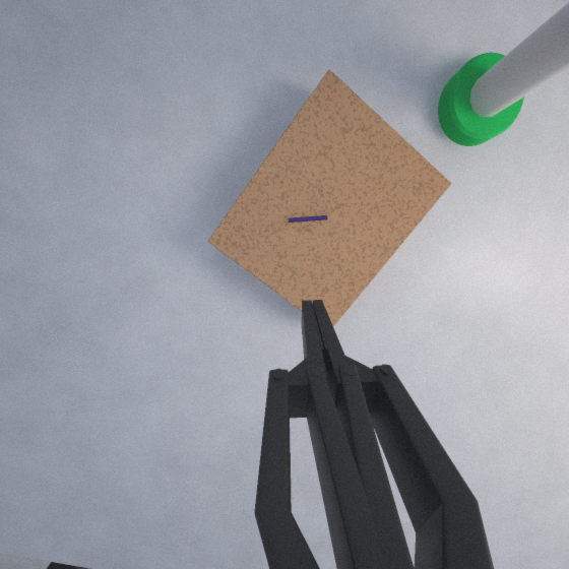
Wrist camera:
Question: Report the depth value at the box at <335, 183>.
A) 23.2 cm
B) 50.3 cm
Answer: A

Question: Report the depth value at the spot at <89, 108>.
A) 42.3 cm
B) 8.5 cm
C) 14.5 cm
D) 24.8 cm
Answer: D

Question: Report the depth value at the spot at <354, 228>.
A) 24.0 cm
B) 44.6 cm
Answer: A

